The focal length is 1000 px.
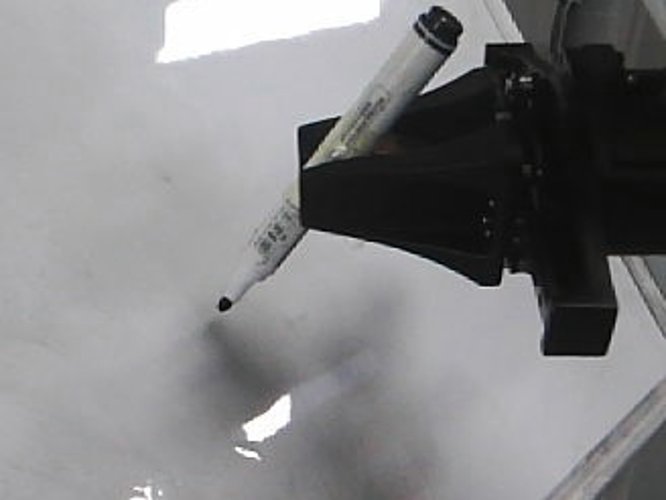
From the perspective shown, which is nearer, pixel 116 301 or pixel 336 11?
pixel 116 301

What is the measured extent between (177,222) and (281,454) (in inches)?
3.99

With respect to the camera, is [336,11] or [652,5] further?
[336,11]

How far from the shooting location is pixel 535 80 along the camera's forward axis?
34.3 centimetres

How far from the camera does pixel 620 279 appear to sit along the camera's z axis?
65.3cm

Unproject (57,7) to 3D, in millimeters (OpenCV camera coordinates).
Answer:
(-109, -96, 401)

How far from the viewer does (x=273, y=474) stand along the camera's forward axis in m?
0.39

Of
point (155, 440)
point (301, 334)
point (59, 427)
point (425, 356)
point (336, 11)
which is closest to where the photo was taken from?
point (59, 427)

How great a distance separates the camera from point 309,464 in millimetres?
401

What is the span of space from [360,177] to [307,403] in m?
0.12

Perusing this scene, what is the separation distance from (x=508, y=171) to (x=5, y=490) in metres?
0.19

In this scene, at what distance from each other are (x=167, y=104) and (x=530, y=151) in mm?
167

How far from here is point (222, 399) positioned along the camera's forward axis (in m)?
0.38

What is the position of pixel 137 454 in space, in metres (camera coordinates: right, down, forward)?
(-0.068, 0.071, 0.344)

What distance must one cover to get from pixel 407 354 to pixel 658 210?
0.18m

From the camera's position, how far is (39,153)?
14.36 inches

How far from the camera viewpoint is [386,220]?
337 millimetres

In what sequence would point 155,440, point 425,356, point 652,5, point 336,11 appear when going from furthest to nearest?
point 336,11, point 425,356, point 155,440, point 652,5

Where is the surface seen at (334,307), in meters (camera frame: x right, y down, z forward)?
(0.000, 0.026, 0.449)

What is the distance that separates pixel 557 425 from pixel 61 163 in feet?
1.00

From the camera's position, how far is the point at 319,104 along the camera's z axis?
500 mm

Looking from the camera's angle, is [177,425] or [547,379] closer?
[177,425]

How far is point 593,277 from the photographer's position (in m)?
0.30
